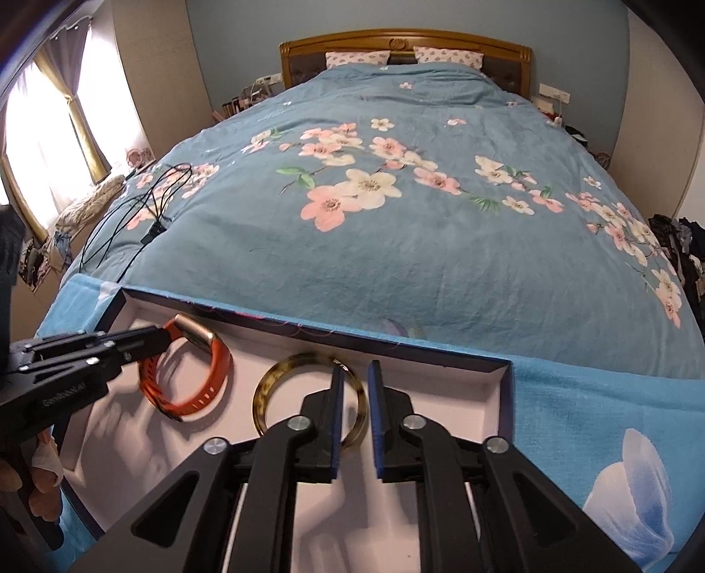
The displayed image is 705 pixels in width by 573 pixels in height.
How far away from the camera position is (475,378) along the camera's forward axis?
12.7 cm

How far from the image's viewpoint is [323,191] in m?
0.354

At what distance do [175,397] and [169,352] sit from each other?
3.8 centimetres

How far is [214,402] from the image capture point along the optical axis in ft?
0.468

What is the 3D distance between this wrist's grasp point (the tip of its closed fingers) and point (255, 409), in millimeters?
58

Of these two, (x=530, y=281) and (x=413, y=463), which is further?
(x=530, y=281)

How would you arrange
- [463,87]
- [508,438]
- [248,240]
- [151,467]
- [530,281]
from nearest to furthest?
[508,438] → [151,467] → [530,281] → [248,240] → [463,87]

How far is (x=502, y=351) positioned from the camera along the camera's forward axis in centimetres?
25.8

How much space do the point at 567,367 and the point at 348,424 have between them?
0.451ft

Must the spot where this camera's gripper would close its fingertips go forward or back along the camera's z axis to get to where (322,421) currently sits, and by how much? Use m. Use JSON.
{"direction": "back", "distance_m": 0.050}

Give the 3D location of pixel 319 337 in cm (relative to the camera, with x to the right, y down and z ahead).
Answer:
(-1.8, 1.7, 13.9)

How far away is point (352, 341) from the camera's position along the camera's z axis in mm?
134

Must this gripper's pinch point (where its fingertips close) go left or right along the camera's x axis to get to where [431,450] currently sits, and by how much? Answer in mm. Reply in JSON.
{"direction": "right", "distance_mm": 19}

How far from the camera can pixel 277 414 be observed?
0.448 ft

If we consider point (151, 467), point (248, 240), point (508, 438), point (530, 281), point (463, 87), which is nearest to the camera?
point (508, 438)

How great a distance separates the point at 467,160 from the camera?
1.656 feet

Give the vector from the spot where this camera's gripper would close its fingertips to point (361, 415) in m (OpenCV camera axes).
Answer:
(0.003, 0.019, 0.001)

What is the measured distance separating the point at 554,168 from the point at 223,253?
2.510 ft

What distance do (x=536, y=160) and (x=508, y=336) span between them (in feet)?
1.889

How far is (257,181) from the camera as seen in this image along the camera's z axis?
1.254 feet

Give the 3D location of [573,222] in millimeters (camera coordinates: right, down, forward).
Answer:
(392, -148, 347)

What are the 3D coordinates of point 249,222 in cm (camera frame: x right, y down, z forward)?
(-14.5, -11.5, 34.4)

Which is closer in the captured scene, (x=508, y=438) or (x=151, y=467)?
(x=508, y=438)

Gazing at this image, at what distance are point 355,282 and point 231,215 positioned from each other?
217mm

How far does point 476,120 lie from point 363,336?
3.084 ft

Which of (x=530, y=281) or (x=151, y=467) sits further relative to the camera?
(x=530, y=281)

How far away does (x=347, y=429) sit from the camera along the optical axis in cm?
13.1
